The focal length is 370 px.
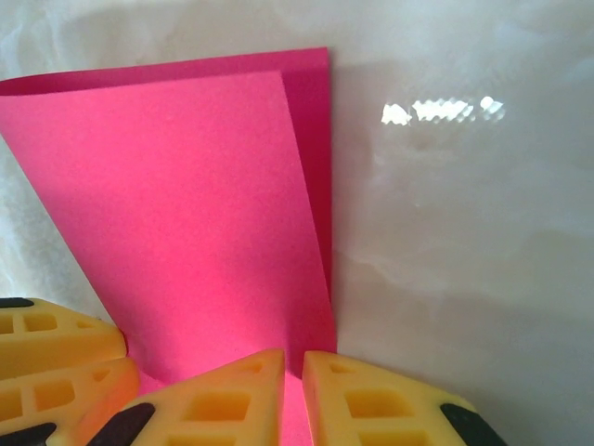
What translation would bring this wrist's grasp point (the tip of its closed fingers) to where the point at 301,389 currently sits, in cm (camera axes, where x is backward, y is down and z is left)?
(0.0, 0.6, 0.0)

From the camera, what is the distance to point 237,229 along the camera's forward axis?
3.27 inches

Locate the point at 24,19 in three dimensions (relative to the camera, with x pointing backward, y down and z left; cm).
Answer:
(-11.3, -6.4, 8.5)

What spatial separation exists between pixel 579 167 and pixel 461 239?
19 millimetres

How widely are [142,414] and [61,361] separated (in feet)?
0.280

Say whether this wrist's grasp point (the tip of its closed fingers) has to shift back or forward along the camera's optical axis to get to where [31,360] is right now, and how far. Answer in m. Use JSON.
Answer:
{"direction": "forward", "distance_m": 0.025}

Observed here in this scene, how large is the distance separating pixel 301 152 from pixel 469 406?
54mm

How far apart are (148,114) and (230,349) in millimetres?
65

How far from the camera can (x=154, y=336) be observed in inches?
4.80

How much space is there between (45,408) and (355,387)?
0.322ft

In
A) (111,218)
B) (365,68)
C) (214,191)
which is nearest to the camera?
(365,68)

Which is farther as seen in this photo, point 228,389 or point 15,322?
point 15,322

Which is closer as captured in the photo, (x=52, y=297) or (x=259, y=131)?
(x=259, y=131)

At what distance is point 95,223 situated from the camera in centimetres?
10.6

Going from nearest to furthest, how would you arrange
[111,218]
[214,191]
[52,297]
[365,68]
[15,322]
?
1. [365,68]
2. [214,191]
3. [111,218]
4. [15,322]
5. [52,297]

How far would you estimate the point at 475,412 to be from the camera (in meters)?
0.062

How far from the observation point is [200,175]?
8.1 centimetres

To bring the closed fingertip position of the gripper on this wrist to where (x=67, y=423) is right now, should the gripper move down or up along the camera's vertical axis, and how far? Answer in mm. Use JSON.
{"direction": "down", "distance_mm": 18}

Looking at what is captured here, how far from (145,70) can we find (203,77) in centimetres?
2.6

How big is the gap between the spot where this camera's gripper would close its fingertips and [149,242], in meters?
0.052

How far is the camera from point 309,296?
0.081 metres

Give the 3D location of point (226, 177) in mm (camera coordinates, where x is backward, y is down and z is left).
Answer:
(-78, -11, 15)

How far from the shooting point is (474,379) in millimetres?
67

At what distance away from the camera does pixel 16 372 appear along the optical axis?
115 millimetres

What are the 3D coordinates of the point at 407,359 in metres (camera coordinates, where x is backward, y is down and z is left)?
(-0.073, 0.027, -0.022)

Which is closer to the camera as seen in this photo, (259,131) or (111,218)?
(259,131)

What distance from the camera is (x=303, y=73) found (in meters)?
0.065
